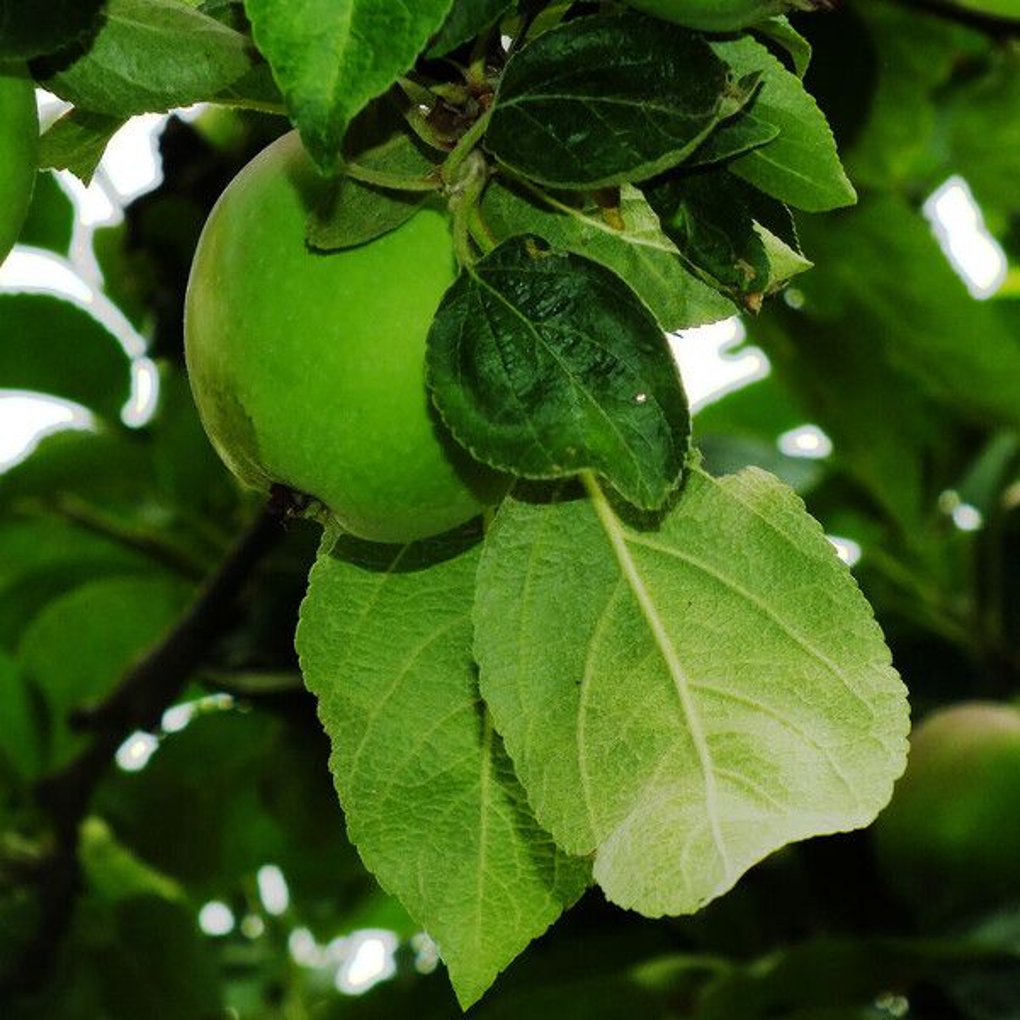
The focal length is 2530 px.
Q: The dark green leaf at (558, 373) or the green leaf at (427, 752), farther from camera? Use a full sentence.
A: In this photo, of the dark green leaf at (558, 373) and the green leaf at (427, 752), the more distant one is the green leaf.
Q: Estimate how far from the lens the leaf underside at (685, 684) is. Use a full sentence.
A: From the lens, the leaf underside at (685, 684) is about 39.3 cm away.
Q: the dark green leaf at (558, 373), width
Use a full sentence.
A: The dark green leaf at (558, 373) measures 4.1 cm across.
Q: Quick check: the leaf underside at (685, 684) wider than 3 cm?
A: yes
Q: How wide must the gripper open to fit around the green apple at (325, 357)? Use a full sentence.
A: Measured across, the green apple at (325, 357) comes to 5.8 cm.
